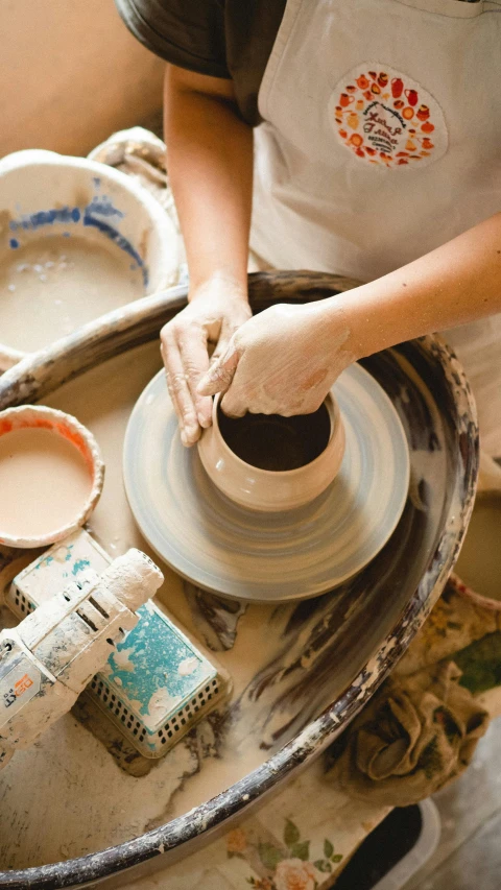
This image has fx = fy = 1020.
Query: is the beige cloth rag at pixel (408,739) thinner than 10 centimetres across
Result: no
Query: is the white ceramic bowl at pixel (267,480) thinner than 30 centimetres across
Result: yes
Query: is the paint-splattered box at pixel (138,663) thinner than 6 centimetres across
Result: no
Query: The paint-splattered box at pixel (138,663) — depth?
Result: about 102 centimetres
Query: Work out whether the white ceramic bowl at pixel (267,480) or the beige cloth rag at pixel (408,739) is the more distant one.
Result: the beige cloth rag
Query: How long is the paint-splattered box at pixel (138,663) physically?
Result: about 23 centimetres
